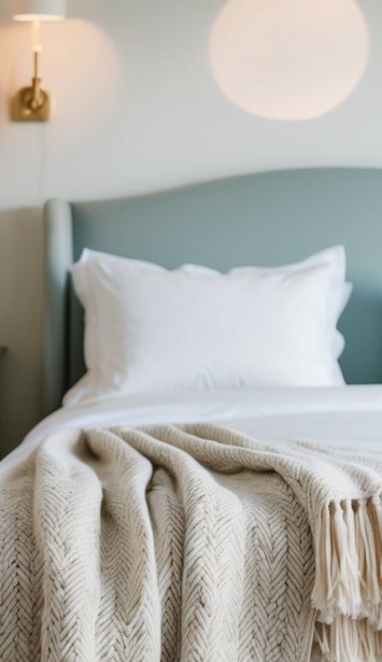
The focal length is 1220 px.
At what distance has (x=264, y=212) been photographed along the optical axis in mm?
3698

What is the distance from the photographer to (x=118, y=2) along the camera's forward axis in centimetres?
377

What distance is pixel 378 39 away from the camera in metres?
3.77

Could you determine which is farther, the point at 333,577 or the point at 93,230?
the point at 93,230

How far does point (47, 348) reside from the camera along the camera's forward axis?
361 centimetres

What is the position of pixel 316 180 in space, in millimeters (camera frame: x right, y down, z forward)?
(381, -455, 3706)

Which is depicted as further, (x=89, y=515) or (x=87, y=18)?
(x=87, y=18)

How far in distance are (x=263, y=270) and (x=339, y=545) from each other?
193cm

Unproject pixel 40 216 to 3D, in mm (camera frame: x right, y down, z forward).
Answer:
(-466, -352, 3802)

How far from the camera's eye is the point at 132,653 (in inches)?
64.5

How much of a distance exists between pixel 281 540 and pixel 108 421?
103cm

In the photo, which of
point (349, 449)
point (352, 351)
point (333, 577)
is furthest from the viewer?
point (352, 351)

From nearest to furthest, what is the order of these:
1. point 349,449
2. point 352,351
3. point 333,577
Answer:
point 333,577 < point 349,449 < point 352,351

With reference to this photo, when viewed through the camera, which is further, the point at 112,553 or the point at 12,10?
the point at 12,10

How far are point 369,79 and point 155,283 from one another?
1005 millimetres

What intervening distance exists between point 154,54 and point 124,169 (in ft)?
1.18

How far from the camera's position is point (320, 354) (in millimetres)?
3353

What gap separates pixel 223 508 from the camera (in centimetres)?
174

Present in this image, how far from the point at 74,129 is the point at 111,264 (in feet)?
1.73

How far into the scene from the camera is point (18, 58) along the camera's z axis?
3.78 metres

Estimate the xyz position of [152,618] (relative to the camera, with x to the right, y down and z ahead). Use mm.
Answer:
(-53, 394, 1651)

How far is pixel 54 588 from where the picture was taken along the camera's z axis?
1612 mm

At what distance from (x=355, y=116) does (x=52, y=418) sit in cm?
146
